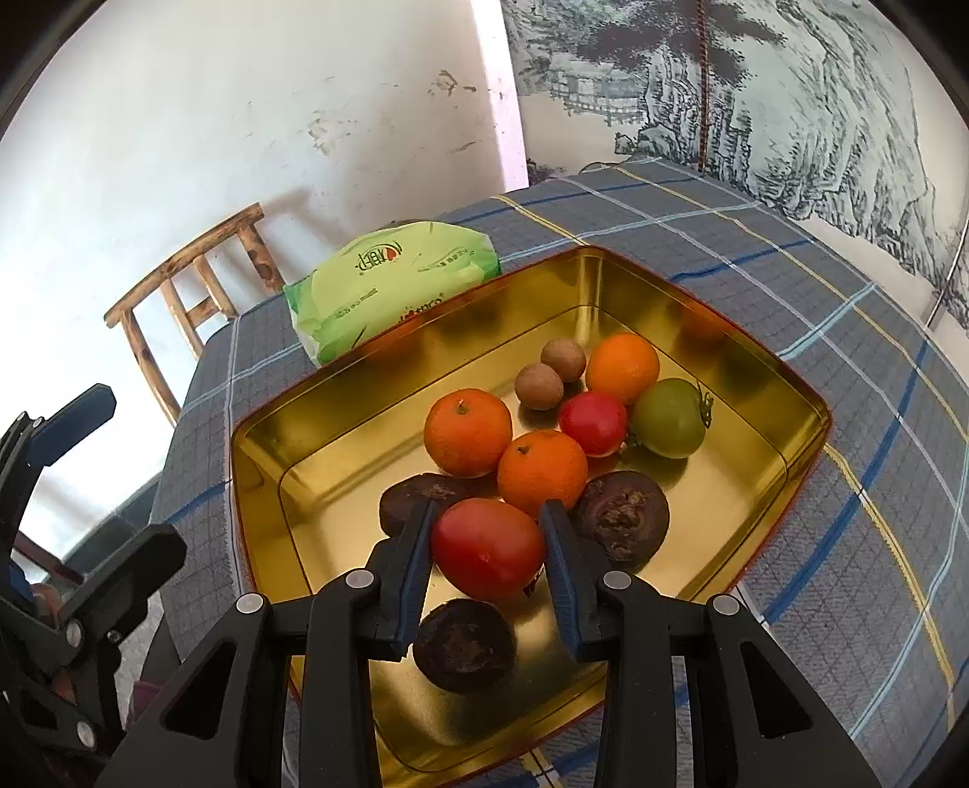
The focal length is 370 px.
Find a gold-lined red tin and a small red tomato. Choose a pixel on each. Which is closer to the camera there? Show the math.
Gold-lined red tin: pixel (788, 394), depth ≈ 13.6 cm
Small red tomato: pixel (592, 422), depth ≈ 16.0 cm
Comparison: 13.6 < 16.0
Answer: gold-lined red tin
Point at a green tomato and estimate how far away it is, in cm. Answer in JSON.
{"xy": [670, 417], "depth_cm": 15.1}
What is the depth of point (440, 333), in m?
0.196
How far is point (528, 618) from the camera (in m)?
0.136
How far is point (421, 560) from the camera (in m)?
0.092
